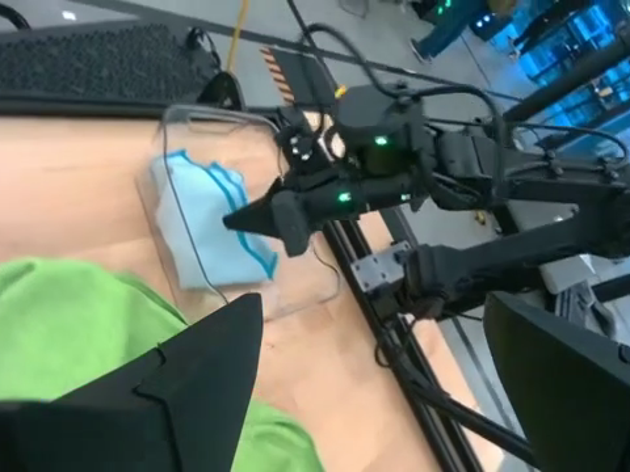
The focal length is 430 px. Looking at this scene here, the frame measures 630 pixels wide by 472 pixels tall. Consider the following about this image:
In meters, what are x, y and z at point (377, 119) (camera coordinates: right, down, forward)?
(0.053, -0.099, 0.360)

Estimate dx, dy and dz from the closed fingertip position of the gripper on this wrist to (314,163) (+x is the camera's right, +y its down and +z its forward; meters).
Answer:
(-0.016, -0.092, 0.314)

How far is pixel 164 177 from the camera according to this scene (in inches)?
20.54

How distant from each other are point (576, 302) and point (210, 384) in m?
1.221

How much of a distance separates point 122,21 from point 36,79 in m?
0.304

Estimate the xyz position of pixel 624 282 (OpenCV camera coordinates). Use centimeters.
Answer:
(205.8, 31.0, 269.1)

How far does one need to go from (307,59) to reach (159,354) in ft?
9.487

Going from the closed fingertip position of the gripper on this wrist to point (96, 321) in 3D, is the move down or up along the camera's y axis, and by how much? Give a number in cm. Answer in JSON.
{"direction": "down", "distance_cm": 5.6}

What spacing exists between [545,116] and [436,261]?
2.008 ft

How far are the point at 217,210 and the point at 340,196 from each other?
18.2 centimetres

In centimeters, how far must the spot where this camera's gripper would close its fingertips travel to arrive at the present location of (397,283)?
56.8

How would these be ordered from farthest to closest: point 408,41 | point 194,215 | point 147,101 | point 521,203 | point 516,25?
point 516,25 → point 408,41 → point 521,203 → point 147,101 → point 194,215

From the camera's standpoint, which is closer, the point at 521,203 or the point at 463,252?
the point at 463,252

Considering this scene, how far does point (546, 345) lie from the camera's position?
7.8 centimetres

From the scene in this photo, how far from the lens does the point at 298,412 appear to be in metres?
0.526

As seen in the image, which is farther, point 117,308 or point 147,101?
point 147,101

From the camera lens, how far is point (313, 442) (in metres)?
0.505

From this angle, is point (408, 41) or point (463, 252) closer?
point (463, 252)

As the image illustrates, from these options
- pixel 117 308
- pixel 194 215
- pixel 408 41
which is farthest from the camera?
pixel 408 41

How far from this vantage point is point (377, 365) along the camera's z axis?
0.654 m

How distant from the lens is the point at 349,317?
66.2 cm

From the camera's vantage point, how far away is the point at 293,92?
96.40 inches

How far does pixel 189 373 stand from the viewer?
67 millimetres

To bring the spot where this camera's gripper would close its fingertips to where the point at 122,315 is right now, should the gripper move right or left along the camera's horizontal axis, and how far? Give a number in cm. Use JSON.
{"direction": "left", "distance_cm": 19.2}

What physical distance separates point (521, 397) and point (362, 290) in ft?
1.972

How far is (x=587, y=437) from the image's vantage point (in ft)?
0.222

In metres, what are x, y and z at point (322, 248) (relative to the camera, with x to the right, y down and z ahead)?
(0.013, 0.020, 0.691)
